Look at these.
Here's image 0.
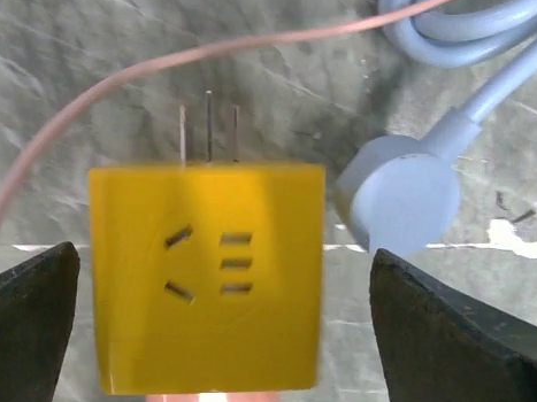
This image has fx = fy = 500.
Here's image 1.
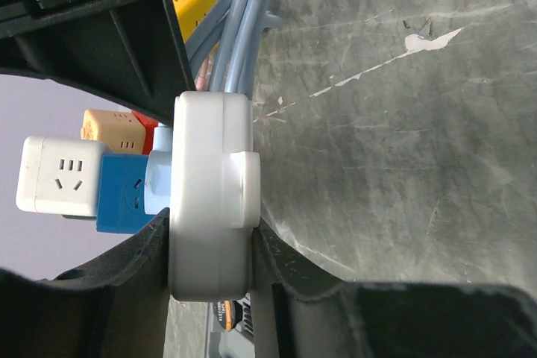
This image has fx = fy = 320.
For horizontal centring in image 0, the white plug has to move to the left.
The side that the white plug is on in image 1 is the left.
